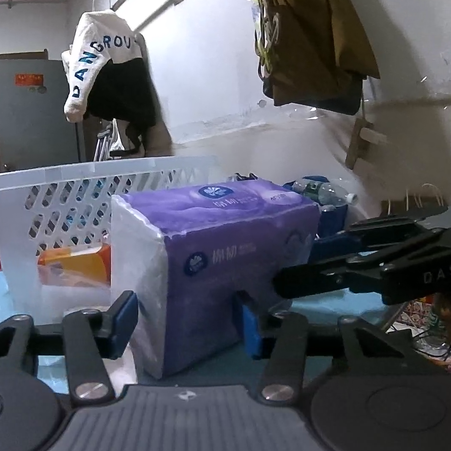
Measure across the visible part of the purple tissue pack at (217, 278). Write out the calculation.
Actual size ≈ 10.2 cm
Edge pixels: (207, 184), (226, 348)
Size in pixels = √((226 - 207)² + (348 - 184)²) = 165 px
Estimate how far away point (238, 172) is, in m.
1.141
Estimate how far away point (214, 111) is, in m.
1.182
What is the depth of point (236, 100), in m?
1.080
